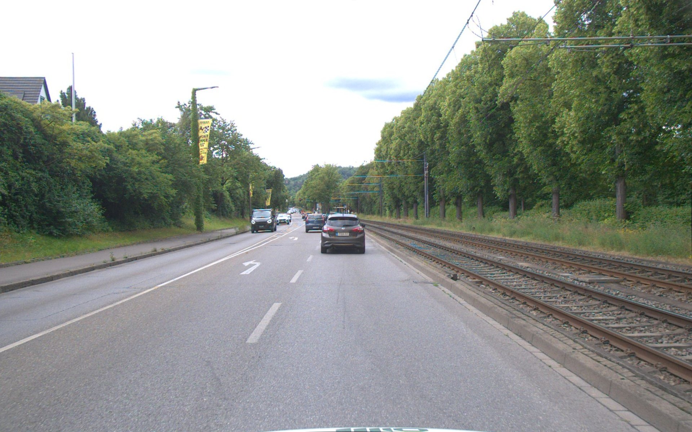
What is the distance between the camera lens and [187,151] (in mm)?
40194

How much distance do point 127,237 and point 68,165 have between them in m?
5.36

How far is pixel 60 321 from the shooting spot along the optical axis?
8764mm

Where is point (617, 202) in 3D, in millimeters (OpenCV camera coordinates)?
(12571, -431, 27459)

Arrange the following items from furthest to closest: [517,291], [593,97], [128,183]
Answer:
1. [128,183]
2. [593,97]
3. [517,291]

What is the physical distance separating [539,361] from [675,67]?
17.4 m

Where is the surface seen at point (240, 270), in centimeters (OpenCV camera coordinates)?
(-301, 151, 1581)

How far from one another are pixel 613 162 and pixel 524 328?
22.9m

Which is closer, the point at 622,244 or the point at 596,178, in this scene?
the point at 622,244

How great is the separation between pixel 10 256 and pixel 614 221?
24869mm

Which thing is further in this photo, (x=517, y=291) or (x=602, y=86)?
(x=602, y=86)

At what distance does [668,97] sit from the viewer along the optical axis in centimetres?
2105

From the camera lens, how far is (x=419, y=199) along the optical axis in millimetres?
74340

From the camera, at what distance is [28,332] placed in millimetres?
7918

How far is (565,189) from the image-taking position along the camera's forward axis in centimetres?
3515

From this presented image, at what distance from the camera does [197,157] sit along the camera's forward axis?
1814 inches

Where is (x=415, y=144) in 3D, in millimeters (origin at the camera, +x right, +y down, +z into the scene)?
(7344, -7430, 66552)

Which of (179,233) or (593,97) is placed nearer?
(593,97)

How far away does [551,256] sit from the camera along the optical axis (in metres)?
22.0

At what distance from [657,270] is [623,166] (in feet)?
41.9

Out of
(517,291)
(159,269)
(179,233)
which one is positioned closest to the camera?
(517,291)

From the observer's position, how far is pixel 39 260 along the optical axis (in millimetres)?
19629

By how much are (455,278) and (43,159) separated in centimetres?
1929
